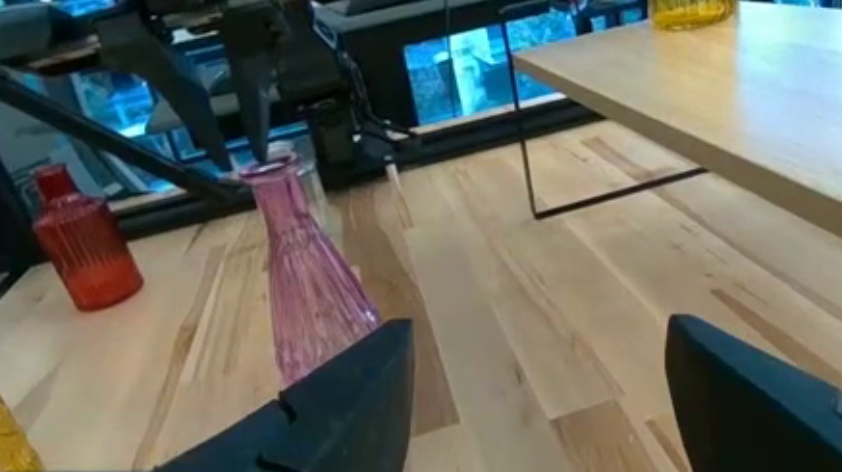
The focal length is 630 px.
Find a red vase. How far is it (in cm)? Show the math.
Pixel: (79, 236)
Endpoints: (46, 168), (113, 302)
Size in the image = √((113 - 46)² + (302 - 168)²) = 150 px
Real size ≈ 12.8 cm
Distance = focal length × real size / size in the image = 630 × 12.8 / 150 = 53.8 cm
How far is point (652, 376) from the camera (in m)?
0.346
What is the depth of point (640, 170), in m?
0.612
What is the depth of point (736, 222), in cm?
48.6
